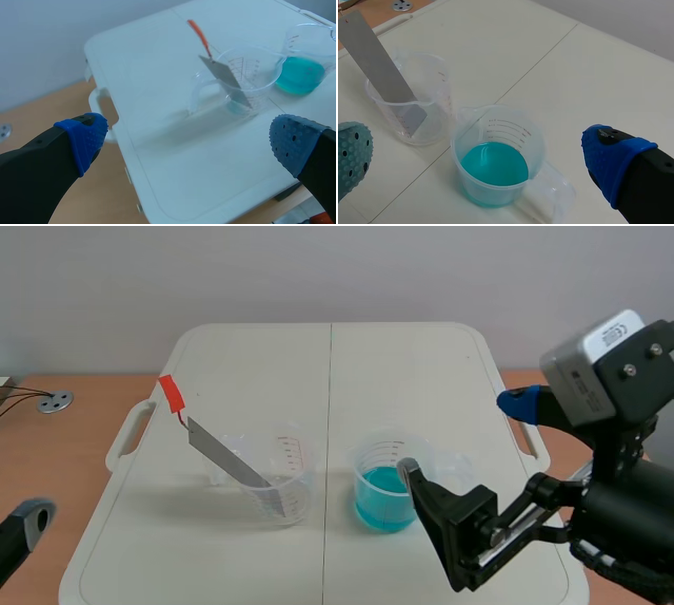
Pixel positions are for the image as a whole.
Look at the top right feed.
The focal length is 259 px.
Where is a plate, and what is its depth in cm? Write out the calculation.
Location: (372, 60)
Edge pixels: (340, 17), (415, 130)
Size in pixels = sqrt((415 - 340)^2 + (130 - 17)^2) = 136 px
Actual size ≈ 14.2 cm
Depth = focal length * actual size / size in pixels = 259 * 14.2 / 136 = 27.0 cm
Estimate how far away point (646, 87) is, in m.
0.449
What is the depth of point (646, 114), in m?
0.412
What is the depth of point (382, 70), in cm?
29.6
